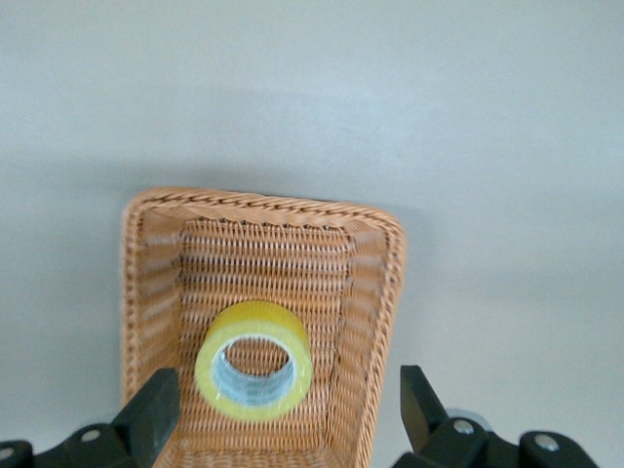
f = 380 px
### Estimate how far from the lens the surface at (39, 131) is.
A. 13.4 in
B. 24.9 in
A

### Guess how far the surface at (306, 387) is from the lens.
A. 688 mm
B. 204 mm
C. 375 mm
C

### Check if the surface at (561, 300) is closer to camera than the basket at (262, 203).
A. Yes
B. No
B

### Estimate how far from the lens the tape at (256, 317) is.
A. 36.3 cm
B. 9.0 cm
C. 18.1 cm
A

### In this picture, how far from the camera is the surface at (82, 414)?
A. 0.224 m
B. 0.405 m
B

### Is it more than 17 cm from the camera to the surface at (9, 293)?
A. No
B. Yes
B

